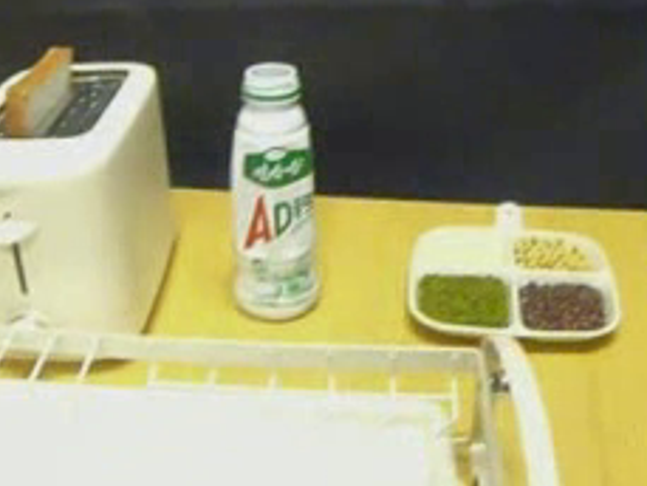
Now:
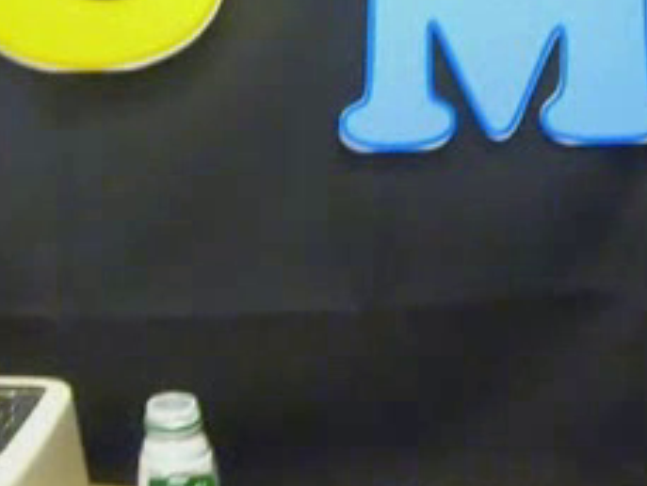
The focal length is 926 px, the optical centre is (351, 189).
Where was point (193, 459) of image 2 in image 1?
[290, 132]
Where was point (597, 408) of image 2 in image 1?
out of view
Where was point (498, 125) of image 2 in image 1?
out of view
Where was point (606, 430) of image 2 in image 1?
out of view
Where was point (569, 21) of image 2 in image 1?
out of view
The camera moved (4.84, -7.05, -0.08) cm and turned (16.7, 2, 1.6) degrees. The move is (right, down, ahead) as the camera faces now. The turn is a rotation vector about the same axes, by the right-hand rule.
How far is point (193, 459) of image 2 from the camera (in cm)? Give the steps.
In image 1: (290, 132)
Lens distortion: too large to triangulate
Depth by eye ≈ 57.5 cm
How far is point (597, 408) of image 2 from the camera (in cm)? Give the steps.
In image 1: out of view, so can't triangulate
Depth by eye ≈ 95.2 cm
